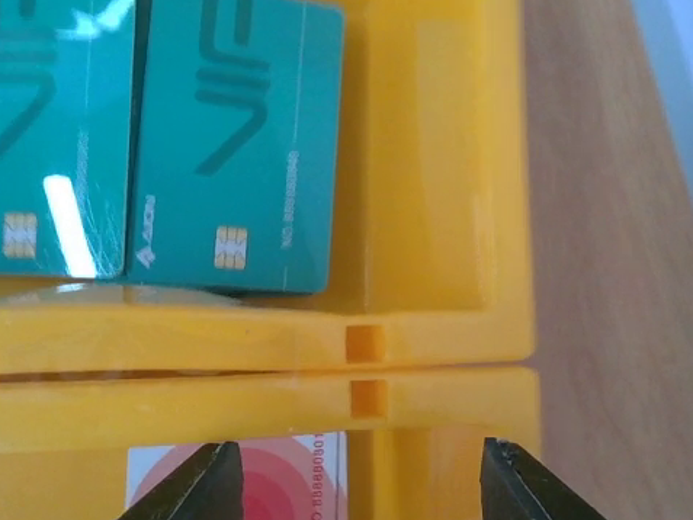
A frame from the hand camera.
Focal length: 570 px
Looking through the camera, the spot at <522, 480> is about 76 mm away.
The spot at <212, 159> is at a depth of 153 mm.
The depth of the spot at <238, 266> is 155 mm.
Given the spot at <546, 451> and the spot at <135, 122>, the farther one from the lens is the spot at <546, 451>.
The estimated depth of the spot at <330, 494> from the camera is 153 mm.
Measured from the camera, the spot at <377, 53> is 171 mm away.
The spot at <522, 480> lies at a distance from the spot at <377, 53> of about 133 mm.
